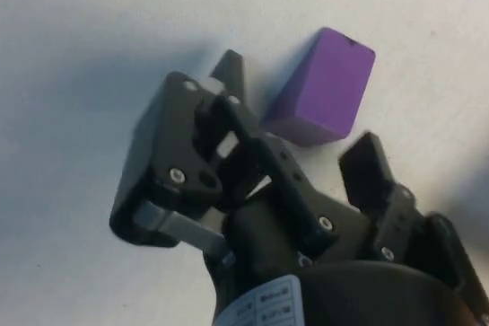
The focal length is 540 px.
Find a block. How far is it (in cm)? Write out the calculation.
Location: (314, 110)
Endpoints: (296, 144), (355, 41)
Span in the image = √((355 − 296)² + (144 − 41)²) = 119 px
Actual span ≈ 5.6 cm
Distance from the camera = focal length × actual span / span in the image = 540 × 5.6 / 119 = 25.4 cm
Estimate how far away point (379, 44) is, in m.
0.245
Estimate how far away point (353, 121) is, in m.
0.242
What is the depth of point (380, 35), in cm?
24.3
